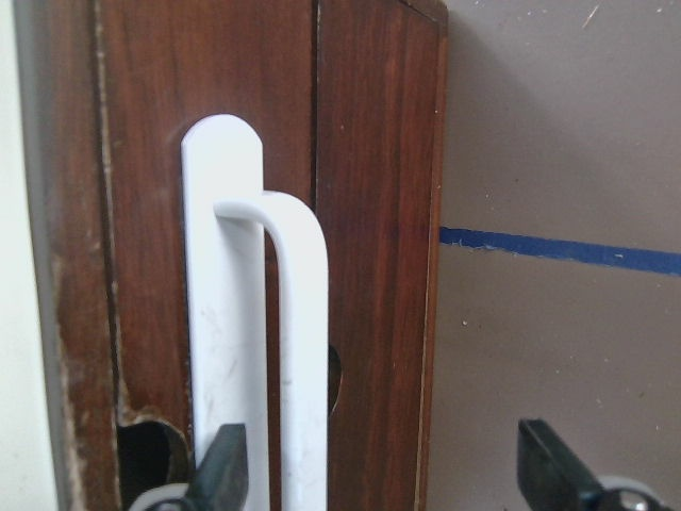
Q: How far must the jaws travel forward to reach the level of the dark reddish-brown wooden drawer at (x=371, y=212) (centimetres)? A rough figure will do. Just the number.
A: 6
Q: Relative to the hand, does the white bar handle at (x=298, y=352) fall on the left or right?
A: left
